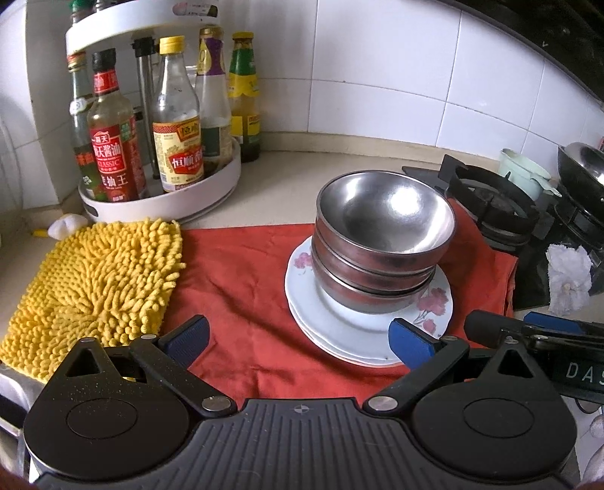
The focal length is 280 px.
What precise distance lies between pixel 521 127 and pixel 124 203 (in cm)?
78.0

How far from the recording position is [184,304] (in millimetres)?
230

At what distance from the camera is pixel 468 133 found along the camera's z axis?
0.50 meters

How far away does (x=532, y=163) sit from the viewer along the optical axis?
45.2 centimetres

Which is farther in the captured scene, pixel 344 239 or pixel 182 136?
pixel 182 136

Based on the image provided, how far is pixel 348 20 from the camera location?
361 mm

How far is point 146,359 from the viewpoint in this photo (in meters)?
0.08

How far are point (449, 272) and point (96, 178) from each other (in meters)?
0.41

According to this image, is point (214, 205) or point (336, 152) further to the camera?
point (336, 152)

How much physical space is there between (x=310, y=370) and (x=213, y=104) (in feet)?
1.06

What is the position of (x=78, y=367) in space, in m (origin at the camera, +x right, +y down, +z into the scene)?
(-0.074, 0.038, 0.066)

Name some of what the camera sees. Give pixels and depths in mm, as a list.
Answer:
- steel bowl [396, 205]: 219 mm

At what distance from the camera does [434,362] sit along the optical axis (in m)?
0.08

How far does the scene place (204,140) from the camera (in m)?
0.33

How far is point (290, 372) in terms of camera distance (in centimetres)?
19.0

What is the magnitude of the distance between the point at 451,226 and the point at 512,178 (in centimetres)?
41.0

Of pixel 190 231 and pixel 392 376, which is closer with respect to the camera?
pixel 392 376

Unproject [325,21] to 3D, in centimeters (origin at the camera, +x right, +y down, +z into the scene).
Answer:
(4.2, -40.6, 36.6)
